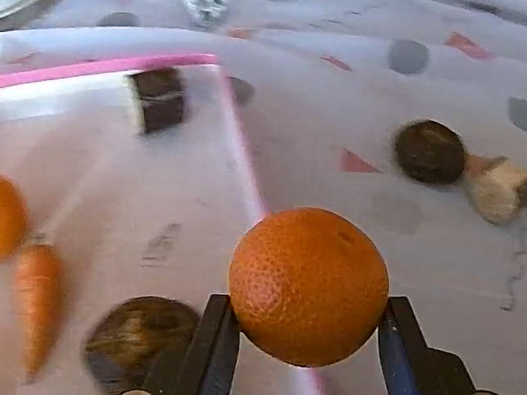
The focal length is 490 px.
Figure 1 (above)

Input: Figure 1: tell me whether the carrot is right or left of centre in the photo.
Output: left
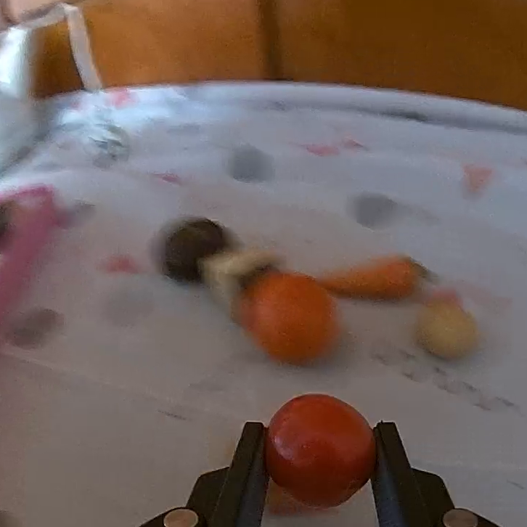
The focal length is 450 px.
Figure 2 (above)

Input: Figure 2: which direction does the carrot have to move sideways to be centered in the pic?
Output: left
